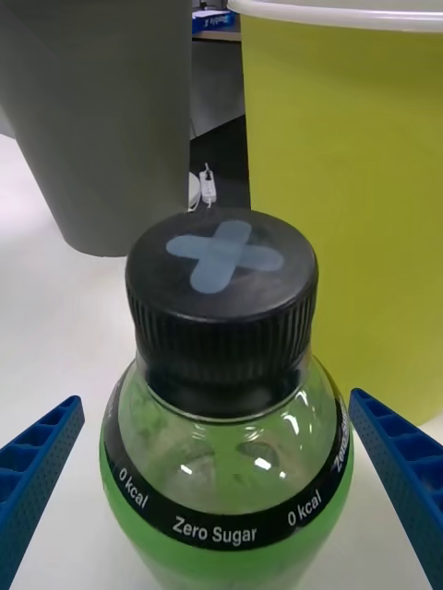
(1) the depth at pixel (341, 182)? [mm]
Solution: 133 millimeters.
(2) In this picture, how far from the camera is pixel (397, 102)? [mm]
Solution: 104 millimeters.
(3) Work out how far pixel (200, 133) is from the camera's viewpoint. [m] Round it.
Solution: 2.70 meters.
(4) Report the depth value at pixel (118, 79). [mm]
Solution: 279 millimeters.
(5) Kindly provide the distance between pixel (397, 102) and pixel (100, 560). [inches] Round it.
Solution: 10 inches.
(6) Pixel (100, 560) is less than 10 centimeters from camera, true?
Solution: Nope.
